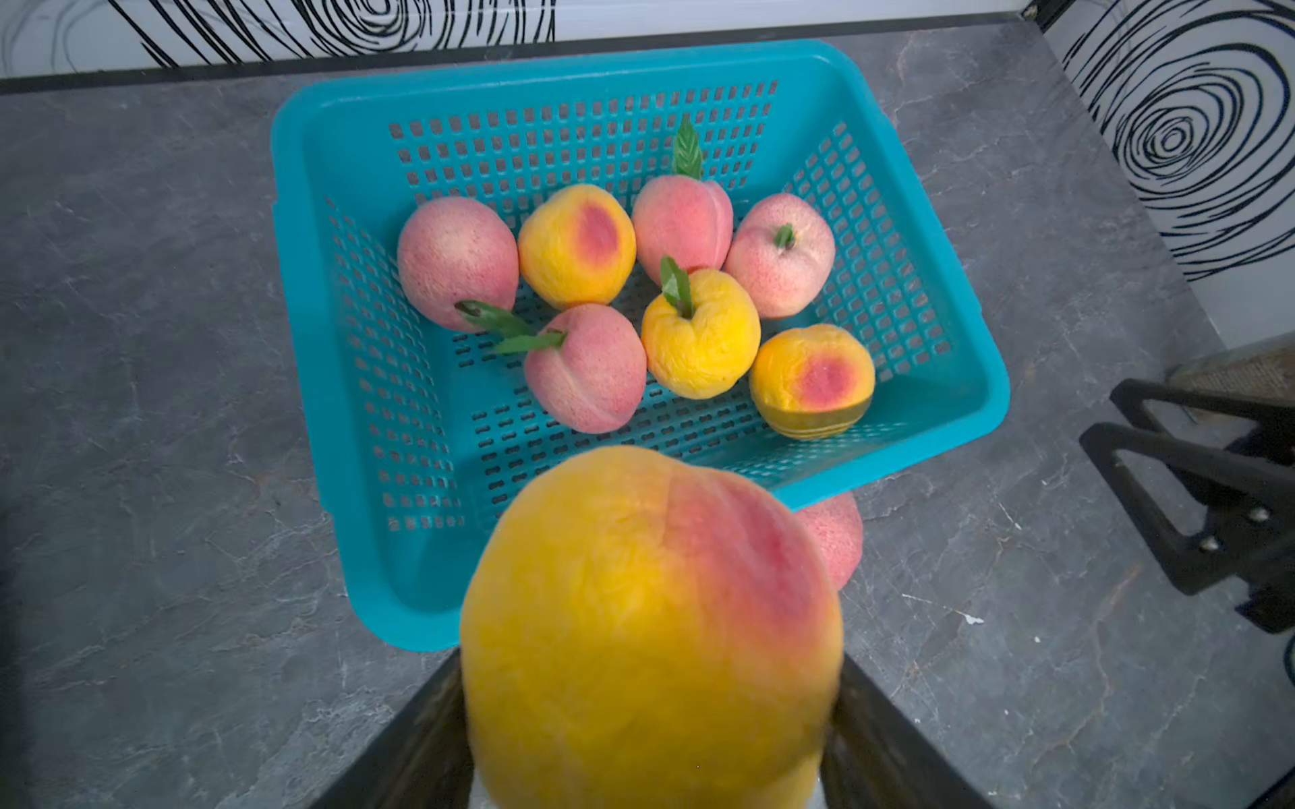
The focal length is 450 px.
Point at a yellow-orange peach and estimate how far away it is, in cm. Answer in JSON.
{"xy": [651, 630], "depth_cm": 6.7}
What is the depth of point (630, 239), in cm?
29.3
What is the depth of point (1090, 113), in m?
0.565
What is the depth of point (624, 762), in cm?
6.3
